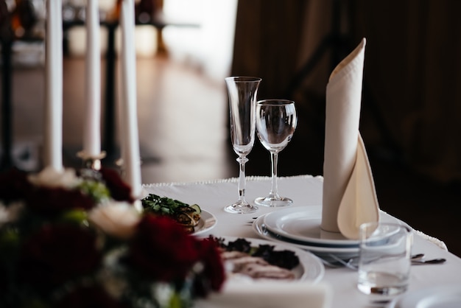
Lengthwise, the wine glass at pixel (241, 131) comes in at around 0.22 metres.
The direct distance between the white dinner plate at pixel (305, 259) and the wine glass at pixel (241, 131) works out to 0.35 metres.
The span of the folded white napkin at pixel (346, 152) along its longest direction is 0.30 metres.
